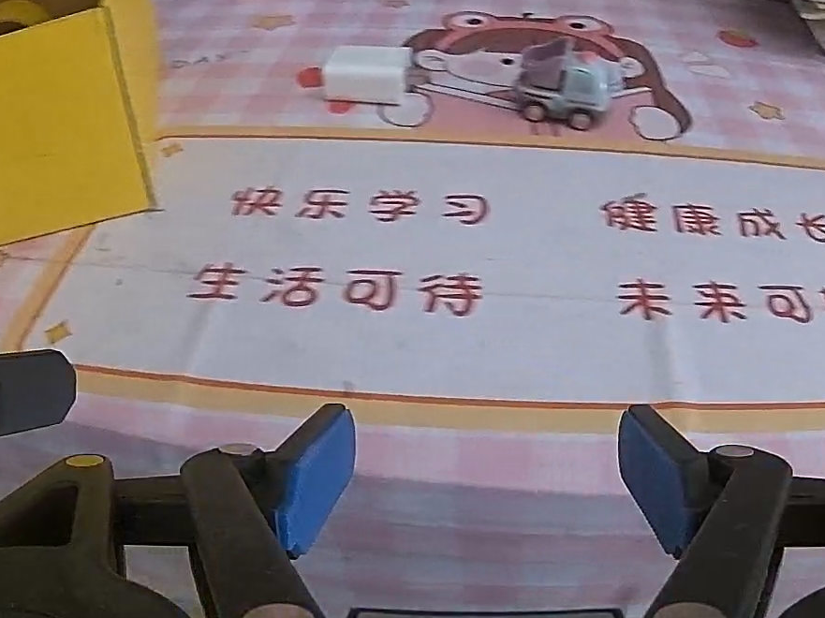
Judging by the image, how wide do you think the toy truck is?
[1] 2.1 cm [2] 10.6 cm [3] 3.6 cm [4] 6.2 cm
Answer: [4] 6.2 cm
